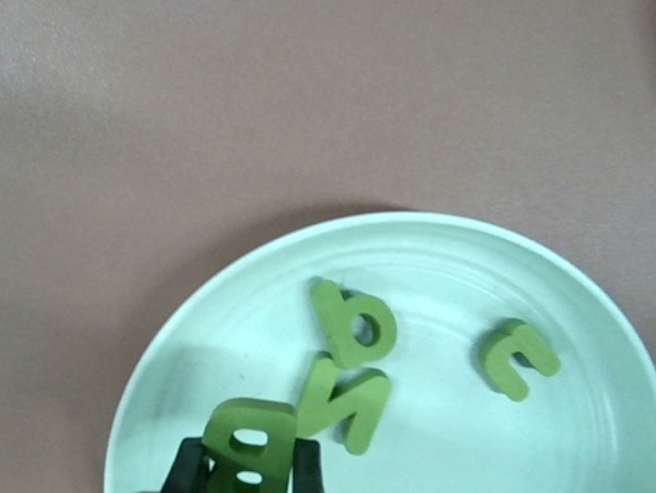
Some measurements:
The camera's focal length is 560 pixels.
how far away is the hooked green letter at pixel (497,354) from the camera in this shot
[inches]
8.1 inches

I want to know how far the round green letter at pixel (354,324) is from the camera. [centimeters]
20.2 centimeters

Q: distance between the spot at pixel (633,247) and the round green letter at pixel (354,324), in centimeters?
11.0 centimeters

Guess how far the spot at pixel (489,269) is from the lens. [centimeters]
19.8 centimeters

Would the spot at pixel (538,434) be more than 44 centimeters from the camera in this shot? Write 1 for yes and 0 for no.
0

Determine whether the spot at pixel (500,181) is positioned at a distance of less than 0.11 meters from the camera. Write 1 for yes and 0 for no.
0

